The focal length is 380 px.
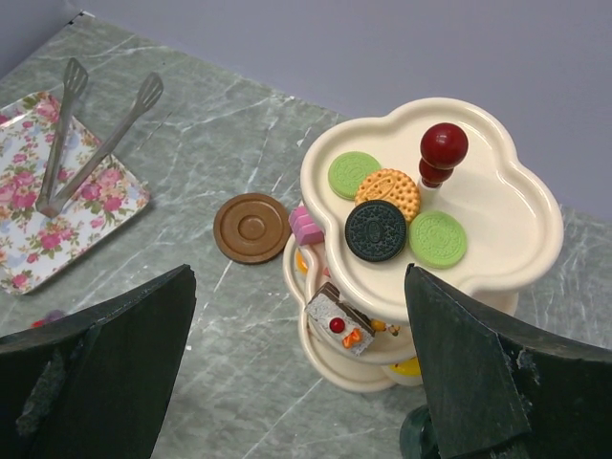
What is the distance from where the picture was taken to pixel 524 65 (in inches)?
18.75

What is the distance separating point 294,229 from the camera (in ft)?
1.289

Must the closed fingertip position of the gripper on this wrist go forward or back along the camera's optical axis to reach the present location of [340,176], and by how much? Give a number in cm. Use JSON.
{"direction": "forward", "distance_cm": 16.4}

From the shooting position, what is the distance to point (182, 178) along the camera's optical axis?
22.75 inches

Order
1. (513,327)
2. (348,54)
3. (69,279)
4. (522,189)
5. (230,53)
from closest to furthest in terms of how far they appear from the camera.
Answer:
(513,327) < (522,189) < (69,279) < (348,54) < (230,53)

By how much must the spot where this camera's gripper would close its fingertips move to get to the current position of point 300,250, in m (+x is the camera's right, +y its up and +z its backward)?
(-0.008, -0.006, -0.248)

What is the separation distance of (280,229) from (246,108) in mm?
245

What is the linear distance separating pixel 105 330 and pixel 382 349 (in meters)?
0.303

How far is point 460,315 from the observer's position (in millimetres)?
94

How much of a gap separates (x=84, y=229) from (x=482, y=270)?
51.0 cm

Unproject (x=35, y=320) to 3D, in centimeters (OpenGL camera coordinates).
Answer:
(-34.9, -11.8, -47.0)

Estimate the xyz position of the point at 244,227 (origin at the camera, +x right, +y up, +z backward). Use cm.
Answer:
(-9.9, 0.0, -54.2)

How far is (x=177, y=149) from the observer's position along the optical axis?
0.601 metres

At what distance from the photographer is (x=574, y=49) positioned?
437 mm

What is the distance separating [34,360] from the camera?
6.4 centimetres

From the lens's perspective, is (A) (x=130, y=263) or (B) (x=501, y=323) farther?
(A) (x=130, y=263)

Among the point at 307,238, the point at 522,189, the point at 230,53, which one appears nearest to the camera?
the point at 522,189

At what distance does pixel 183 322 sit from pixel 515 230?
0.252m

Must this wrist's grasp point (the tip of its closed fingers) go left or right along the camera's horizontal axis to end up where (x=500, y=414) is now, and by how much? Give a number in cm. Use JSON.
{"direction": "right", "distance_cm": 4.2}

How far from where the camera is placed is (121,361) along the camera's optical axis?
0.304ft

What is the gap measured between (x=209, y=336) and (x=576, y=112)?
562mm

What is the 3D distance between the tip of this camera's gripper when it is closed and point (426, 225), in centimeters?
16.0

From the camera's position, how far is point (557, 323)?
0.523 m

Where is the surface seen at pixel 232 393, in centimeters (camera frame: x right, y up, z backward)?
(-9.7, -20.0, -45.2)

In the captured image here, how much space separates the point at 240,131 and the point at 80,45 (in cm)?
35.8

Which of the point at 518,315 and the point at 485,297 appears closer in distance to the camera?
the point at 485,297

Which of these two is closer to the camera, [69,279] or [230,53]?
[69,279]
